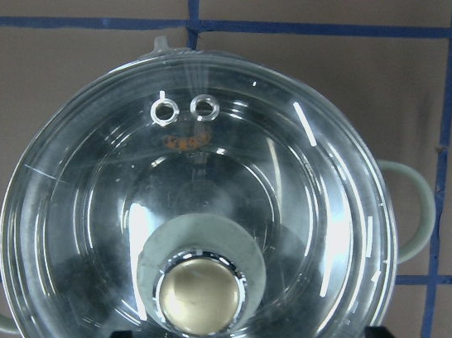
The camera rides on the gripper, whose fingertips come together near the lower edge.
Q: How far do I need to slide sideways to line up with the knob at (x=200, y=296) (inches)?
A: 0.8 in left
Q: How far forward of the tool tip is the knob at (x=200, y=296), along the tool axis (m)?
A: about 0.020 m
